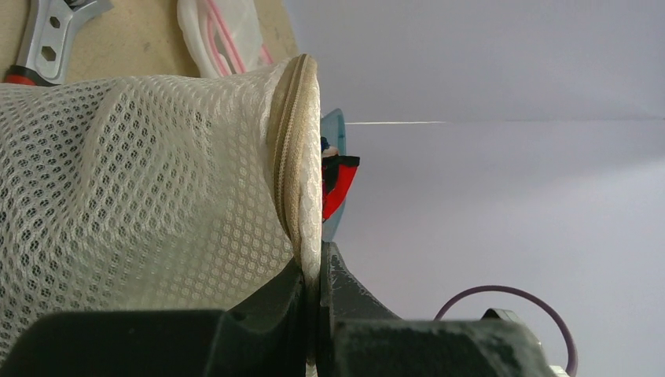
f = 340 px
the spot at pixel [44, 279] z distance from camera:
13.4 centimetres.
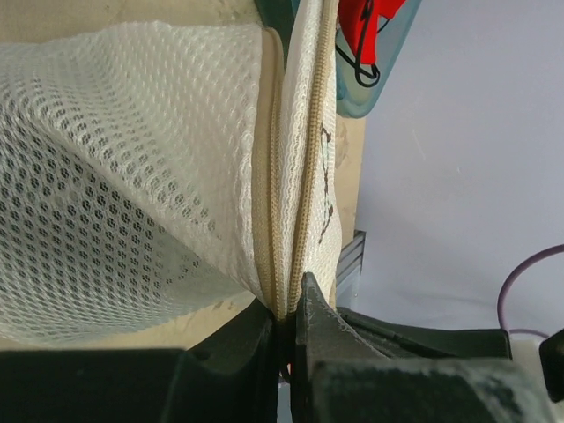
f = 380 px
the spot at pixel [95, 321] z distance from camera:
16.7 centimetres.
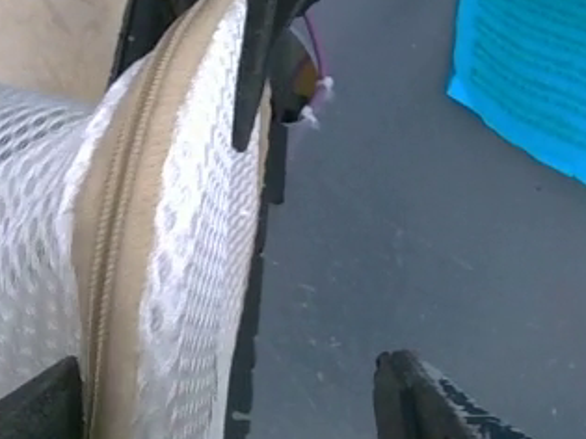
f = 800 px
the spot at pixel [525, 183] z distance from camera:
72.1 centimetres.
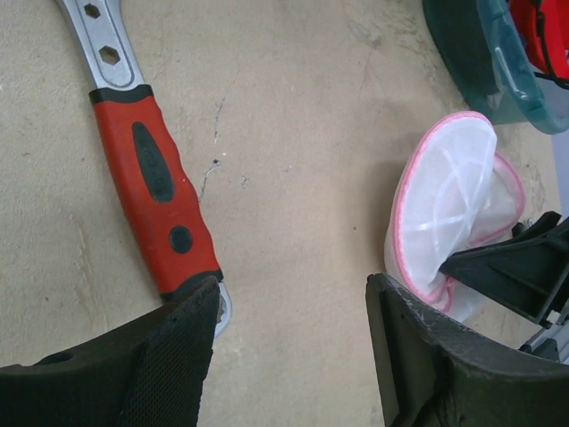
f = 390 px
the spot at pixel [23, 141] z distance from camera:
17.7 centimetres.
